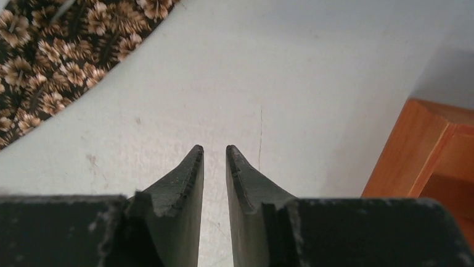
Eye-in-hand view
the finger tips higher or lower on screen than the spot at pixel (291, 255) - Higher.
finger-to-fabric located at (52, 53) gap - 6.7 inches.
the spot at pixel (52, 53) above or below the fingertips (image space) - Above.
